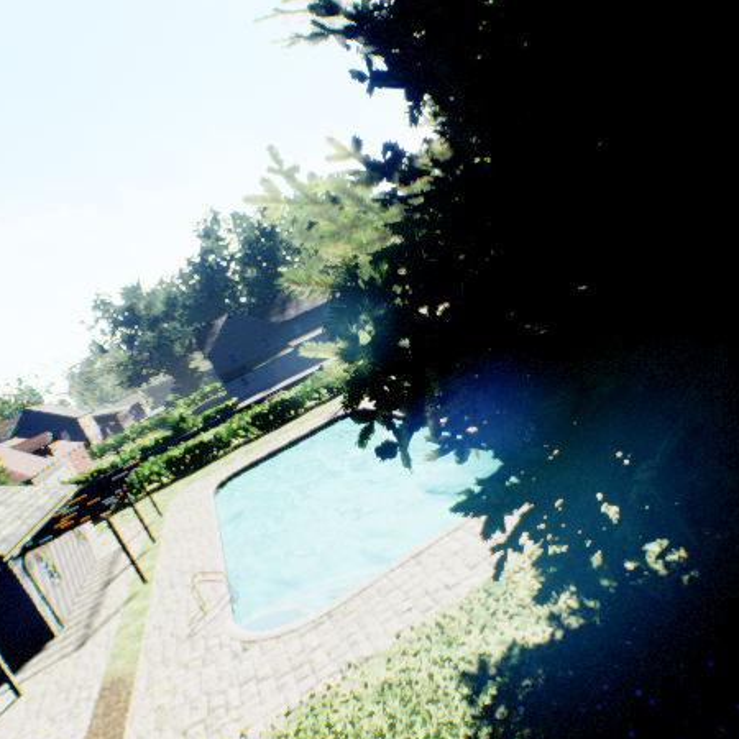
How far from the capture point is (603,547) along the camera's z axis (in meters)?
5.00

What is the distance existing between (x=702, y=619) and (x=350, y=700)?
19.2 ft

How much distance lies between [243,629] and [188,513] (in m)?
14.8

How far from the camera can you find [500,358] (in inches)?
222

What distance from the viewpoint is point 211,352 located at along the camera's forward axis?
72176 millimetres

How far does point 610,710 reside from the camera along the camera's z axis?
6647 millimetres

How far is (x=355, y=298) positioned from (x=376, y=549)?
15.6 meters

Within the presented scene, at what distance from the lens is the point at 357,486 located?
2733cm

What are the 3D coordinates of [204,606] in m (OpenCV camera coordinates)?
(-4.82, 7.02, 15.32)

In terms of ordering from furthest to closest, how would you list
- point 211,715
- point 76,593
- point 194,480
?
1. point 194,480
2. point 76,593
3. point 211,715

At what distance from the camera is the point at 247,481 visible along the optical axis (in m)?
31.0

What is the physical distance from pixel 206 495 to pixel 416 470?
38.2 feet

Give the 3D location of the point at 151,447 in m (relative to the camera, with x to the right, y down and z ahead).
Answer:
(-21.42, 7.92, 52.36)

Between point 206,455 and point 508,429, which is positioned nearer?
point 508,429

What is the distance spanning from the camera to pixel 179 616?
50.6 ft

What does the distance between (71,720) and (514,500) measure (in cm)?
1334

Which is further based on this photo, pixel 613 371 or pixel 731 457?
pixel 613 371

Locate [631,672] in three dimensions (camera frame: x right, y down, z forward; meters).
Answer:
(3.67, 4.27, 7.08)

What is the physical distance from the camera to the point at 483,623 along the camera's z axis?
9260 millimetres

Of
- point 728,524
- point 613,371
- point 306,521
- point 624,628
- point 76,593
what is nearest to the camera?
point 728,524

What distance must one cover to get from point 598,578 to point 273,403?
31.9 metres

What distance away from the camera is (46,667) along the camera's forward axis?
16253 mm

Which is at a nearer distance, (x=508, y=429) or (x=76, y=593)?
(x=508, y=429)
